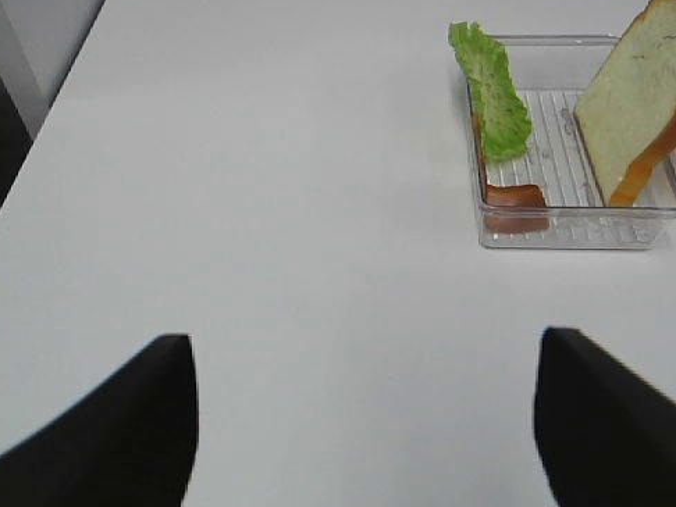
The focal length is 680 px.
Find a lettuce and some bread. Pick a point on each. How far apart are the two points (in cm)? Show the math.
Lettuce: pixel (507, 125), depth ~ 54.4 cm
Bread: pixel (641, 103), depth ~ 47.6 cm
Difference across the image ~ 7.9 cm
Depth difference = 54.4 - 47.6 = 6.8 cm
Distance = sqrt(difference across the image**2 + depth difference**2) = sqrt(7.9**2 + 6.8**2) = 10.4 cm
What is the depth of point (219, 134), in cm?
56.3
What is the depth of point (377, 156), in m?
0.55
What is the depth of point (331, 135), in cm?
56.2
